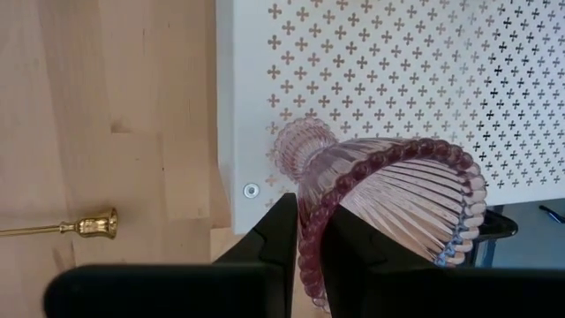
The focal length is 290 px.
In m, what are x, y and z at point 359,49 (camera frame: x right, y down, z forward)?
(0.048, -0.065, 0.172)

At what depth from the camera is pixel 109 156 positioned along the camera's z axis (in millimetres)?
285

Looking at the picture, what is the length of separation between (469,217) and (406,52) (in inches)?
4.58

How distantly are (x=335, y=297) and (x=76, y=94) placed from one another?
0.294 meters

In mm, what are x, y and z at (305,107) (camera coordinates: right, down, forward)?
(15, -30, 171)

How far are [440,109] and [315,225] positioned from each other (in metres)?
0.163

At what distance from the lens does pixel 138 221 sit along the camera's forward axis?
30.6 cm

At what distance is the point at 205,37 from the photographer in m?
0.285

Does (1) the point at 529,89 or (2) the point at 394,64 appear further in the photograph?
(1) the point at 529,89

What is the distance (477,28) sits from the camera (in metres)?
0.192

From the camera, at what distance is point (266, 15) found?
0.501 ft

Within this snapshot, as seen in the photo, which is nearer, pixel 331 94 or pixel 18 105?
pixel 331 94

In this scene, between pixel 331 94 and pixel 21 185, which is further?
pixel 21 185

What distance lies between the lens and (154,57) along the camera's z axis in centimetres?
27.6

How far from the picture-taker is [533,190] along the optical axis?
24.3 cm

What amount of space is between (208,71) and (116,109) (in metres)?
0.097

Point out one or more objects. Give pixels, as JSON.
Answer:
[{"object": "pink glass holder", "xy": [387, 199]}]

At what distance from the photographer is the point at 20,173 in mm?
267
